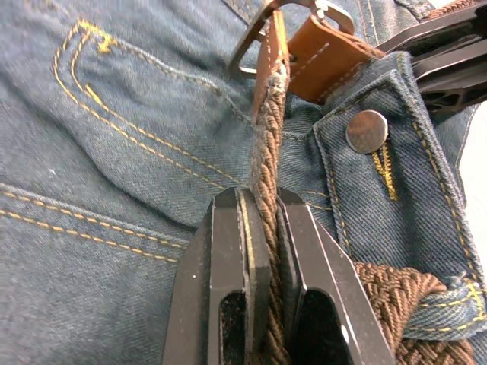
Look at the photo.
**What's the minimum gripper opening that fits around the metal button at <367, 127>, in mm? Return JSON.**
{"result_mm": 17}

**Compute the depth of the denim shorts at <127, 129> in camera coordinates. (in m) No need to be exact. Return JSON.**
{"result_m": 0.12}

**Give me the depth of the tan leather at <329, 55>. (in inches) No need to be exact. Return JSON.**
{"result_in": 5}

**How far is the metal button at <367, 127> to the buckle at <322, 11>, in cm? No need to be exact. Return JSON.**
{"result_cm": 5}

